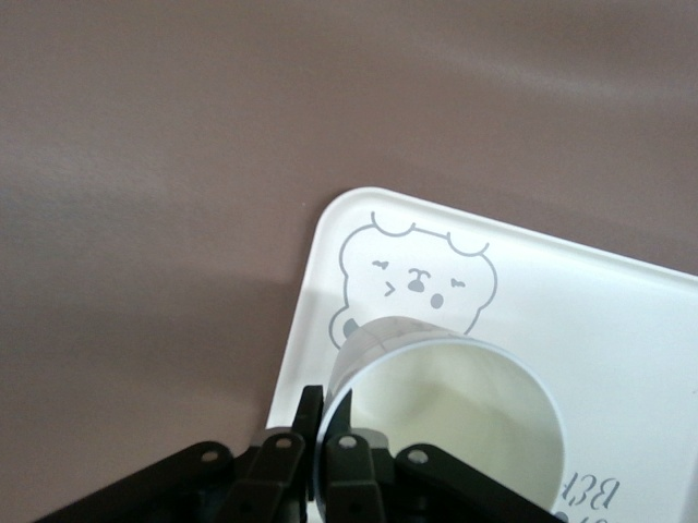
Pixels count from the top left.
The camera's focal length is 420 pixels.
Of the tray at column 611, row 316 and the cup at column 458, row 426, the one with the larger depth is the tray.
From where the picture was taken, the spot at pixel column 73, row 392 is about 0.25 metres away.
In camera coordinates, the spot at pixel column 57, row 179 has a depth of 0.25 metres.
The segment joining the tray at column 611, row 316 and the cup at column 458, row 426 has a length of 0.16 metres.
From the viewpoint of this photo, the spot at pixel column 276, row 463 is 0.11 metres away.
